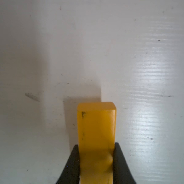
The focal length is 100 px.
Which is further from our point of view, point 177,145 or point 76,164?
point 177,145

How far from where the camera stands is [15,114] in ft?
0.375

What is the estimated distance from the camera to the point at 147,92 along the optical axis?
4.12 inches

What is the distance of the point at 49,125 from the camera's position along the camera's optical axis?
11.5 cm

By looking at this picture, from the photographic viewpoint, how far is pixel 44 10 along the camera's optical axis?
0.095 meters

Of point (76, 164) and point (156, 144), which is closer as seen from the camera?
point (76, 164)

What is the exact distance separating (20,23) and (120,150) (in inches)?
5.54

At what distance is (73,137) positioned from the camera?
0.380 ft

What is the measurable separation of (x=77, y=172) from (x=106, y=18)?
0.408ft

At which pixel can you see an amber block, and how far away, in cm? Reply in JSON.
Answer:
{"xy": [96, 126], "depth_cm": 7.8}

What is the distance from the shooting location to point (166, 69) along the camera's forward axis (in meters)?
0.099

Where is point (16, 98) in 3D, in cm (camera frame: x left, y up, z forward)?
(8.0, -0.7, 11.1)

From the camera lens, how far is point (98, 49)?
10.0cm

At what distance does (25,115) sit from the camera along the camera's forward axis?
0.114 meters

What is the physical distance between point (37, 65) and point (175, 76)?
13.7 centimetres

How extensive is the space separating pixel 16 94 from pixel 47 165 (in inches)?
3.33

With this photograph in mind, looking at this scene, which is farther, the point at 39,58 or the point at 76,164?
the point at 39,58

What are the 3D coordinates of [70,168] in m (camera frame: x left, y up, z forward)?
(0.014, -0.046, 0.067)
